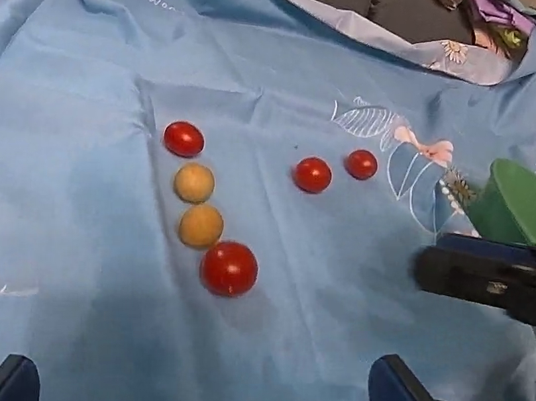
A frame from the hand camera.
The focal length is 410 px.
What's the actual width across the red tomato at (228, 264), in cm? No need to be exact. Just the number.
3
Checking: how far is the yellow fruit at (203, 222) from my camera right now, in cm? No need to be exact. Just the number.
24
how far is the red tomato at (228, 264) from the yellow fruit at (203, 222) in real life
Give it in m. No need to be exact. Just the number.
0.03
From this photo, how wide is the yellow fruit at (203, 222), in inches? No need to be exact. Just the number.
1
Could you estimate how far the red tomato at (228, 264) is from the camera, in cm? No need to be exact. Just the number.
22
